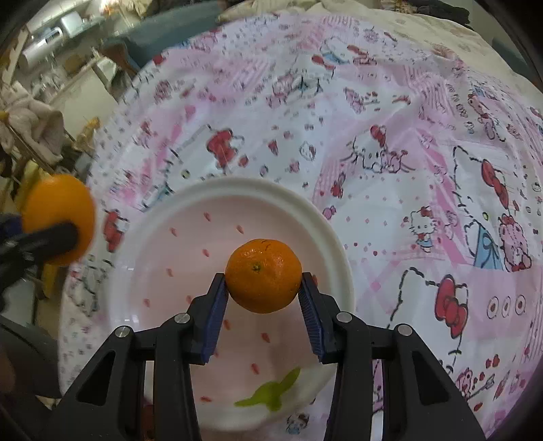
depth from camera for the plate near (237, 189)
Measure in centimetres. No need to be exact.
17 centimetres.

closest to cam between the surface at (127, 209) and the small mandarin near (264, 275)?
The small mandarin near (264, 275).

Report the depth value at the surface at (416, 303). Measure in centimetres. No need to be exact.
10 centimetres.

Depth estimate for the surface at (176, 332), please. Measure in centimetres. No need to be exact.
7 centimetres.

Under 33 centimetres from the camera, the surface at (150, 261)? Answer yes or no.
Yes.

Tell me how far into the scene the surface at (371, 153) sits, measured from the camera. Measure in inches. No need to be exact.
7 inches.

